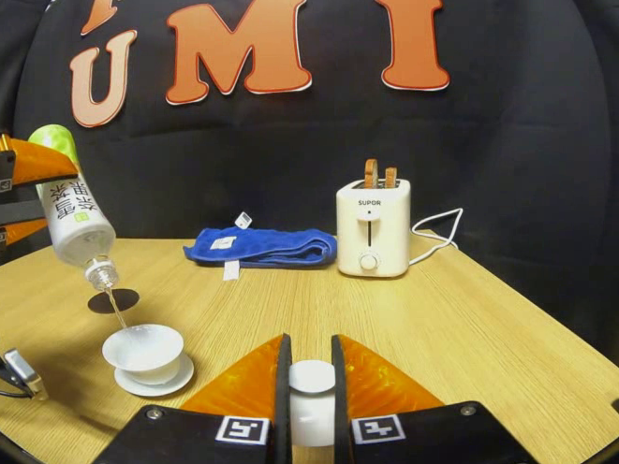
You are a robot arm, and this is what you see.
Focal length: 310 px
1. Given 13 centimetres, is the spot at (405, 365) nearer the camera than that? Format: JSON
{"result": false}
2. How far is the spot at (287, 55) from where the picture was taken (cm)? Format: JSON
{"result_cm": 55.4}
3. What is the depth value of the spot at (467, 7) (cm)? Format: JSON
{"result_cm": 42.9}
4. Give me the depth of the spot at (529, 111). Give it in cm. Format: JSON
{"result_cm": 49.3}
